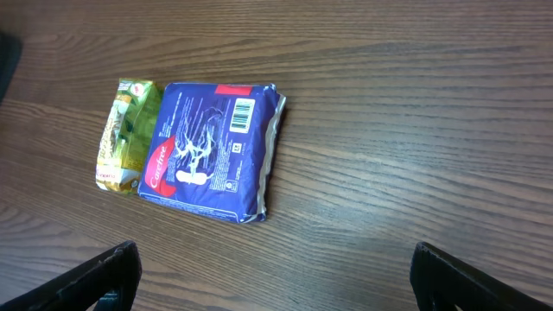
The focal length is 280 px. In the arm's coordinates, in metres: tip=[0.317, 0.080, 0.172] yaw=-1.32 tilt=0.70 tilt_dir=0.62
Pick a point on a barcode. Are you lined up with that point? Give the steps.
Barcode: pixel (243, 112)
Where the gripper would land if lowered straight down: (331, 230)
Gap right in the image ≈ -0.070 m
Gap up in the image ≈ 0.106 m
Image right, in the arm's axes = (cos(yaw), sin(yaw)) = (cos(-1.32), sin(-1.32)) = (0.248, -0.969)
Image up, in the arm's axes = (-sin(yaw), cos(yaw)) = (0.969, 0.248)
Move = gap right × image right + gap up × image up = -0.070 × (0.248, -0.969) + 0.106 × (0.969, 0.248) = (0.085, 0.094) m
New position = tip + move = (0.317, 0.080) + (0.085, 0.094) = (0.402, 0.174) m
Length of the move = √(0.085² + 0.094²) = 0.127 m
Lined up (within 0.02 m)? 0.127 ≥ 0.02, so no
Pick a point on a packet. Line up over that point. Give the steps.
Packet: pixel (212, 147)
Where the gripper would land if lowered straight down: (331, 230)
Gap right in the image ≈ -0.099 m
Gap up in the image ≈ 0.075 m
Image right, in the arm's axes = (cos(yaw), sin(yaw)) = (cos(-1.32), sin(-1.32)) = (0.248, -0.969)
Image up, in the arm's axes = (-sin(yaw), cos(yaw)) = (0.969, 0.248)
Move = gap right × image right + gap up × image up = -0.099 × (0.248, -0.969) + 0.075 × (0.969, 0.248) = (0.048, 0.115) m
New position = tip + move = (0.317, 0.080) + (0.048, 0.115) = (0.365, 0.195) m
Length of the move = √(0.048² + 0.115²) = 0.125 m
Lined up before the move (within 0.02 m)? 0.125 ≥ 0.02, so no
